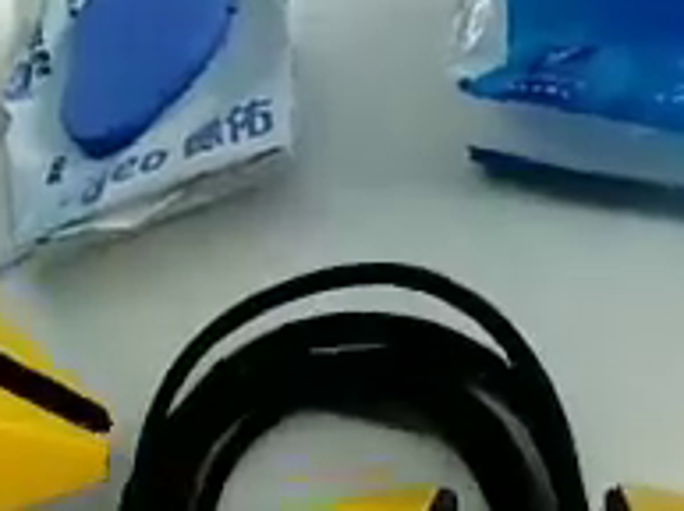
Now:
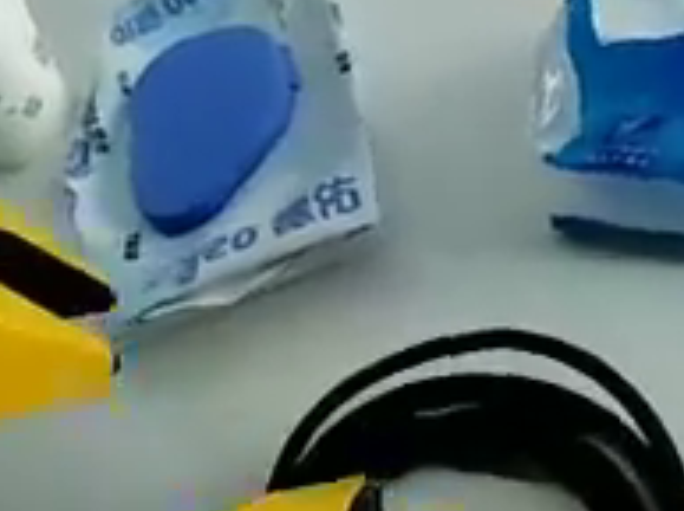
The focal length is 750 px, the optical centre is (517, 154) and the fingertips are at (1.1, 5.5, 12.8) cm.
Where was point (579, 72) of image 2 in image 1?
out of view
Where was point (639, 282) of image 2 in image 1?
[559, 222]
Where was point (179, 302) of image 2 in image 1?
[84, 223]
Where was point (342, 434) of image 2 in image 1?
[221, 373]
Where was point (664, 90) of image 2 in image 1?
[599, 18]
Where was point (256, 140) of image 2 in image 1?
[186, 62]
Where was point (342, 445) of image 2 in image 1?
[220, 385]
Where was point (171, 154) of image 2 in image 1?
[103, 75]
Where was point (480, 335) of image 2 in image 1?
[361, 268]
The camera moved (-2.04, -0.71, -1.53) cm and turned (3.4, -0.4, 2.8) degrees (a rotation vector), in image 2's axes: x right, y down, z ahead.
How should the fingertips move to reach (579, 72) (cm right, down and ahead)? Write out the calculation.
Match in image 1: out of view, so can't triangulate
Estimated depth ≈ 21.2 cm
Right of the camera = (x - centre x) × depth / focal length = (579 - 517) × 21.2 / 750 = 1.8 cm
Down from the camera = (y - centre y) × depth / focal length = (72 - 154) × 21.2 / 750 = -2.3 cm
Offset = (right, down, depth) - fingertips = (1.8, -2.3, 21.2) - (1.1, 5.5, 12.8) = (0.7, -7.8, 8.4) cm
Would closing now pinch that exact spot? no
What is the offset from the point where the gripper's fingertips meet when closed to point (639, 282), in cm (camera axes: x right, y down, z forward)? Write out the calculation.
Match in image 1: (559, 222)
Lens distortion: small
With the camera's turn undone = (559, 222) rotated by (-3.4, 0.4, -2.8) degrees = (569, 265)
Parallax in x = 569 - 639 = -70 px
Pixels from centre = 569 - 517 = 52 px
Depth = (focal length × move right - pixels from centre × move ahead) / parallax = (750 × (-2.04) - 52 × (-1.53)) / (-70) = (-1530 - (-79.56)) / (-70) = -1450.44 / (-70) = 20.7 cm
Right of the camera = (x - centre x) × depth / focal length = (639 - 517) × 20.7 / 750 = 3.4 cm
Down from the camera = (y - centre y) × depth / focal length = (282 - 154) × 20.7 / 750 = 3.5 cm
Offset = (right, down, depth) - fingertips = (3.4, 3.5, 20.7) - (1.1, 5.5, 12.8) = (2.3, -2.0, 7.9) cm
Would closing now pinch that exact spot? no
